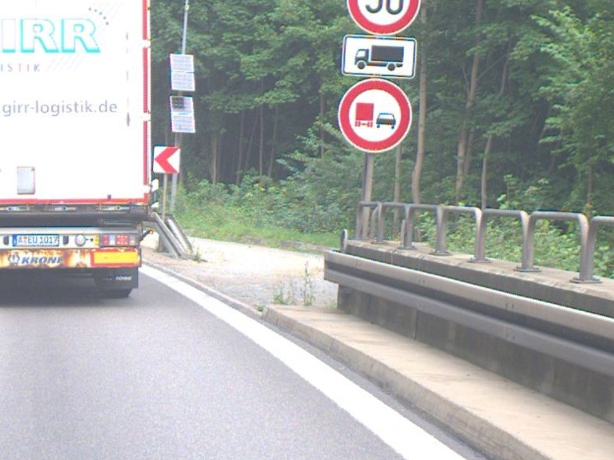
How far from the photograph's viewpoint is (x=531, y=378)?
1821 cm

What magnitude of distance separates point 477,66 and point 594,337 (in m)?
56.7

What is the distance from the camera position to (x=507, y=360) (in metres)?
19.3

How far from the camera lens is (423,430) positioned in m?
16.1

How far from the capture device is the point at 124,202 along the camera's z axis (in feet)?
97.6

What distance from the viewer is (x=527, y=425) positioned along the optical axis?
1489cm

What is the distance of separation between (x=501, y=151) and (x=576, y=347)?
5286cm

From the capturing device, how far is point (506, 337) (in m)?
19.1

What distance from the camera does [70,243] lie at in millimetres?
30080

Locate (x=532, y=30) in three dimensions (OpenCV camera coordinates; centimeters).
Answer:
(524, -463, 6429)

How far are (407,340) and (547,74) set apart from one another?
142 feet

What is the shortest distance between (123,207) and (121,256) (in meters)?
0.64

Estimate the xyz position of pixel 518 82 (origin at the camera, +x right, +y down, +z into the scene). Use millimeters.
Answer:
(5284, -3684, 69094)

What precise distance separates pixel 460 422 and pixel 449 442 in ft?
2.37

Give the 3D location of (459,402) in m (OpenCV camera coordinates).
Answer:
(0.91, 1.02, 16.43)

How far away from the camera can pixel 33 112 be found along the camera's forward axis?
97.0ft

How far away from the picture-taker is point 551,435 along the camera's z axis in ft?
46.9

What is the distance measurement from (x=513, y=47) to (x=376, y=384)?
151 ft
